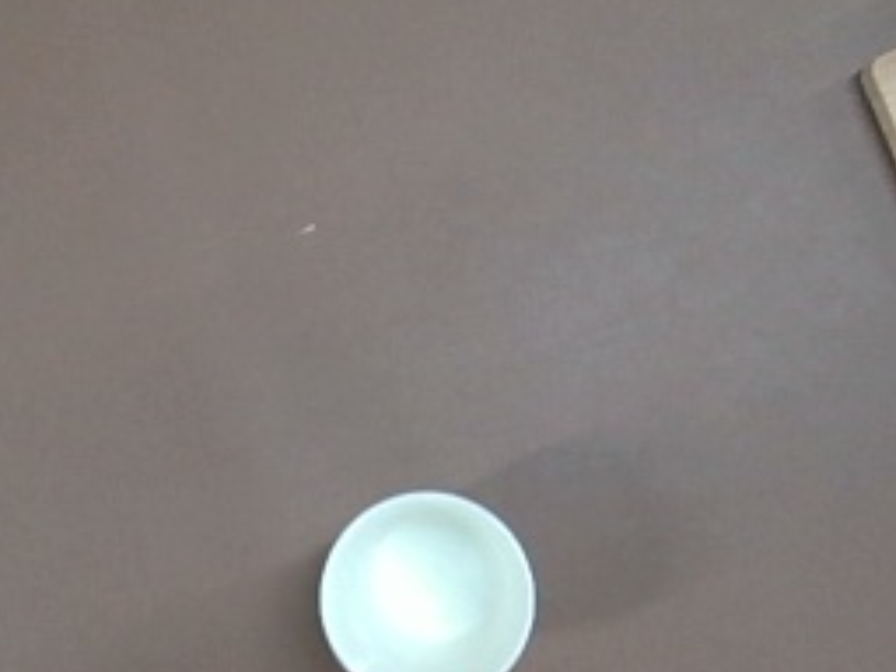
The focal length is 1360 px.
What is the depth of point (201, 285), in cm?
57.2
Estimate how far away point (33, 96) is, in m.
0.578
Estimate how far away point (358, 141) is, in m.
0.564
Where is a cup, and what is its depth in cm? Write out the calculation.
Position in the image: (425, 600)
Opposite edges: (320, 600), (533, 600)
Span in pixels = 533 - 320 = 213 px
True span ≈ 7.7 cm
Distance from the camera = focal length * true span / span in pixels = 1360 * 7.7 / 213 = 49.2 cm
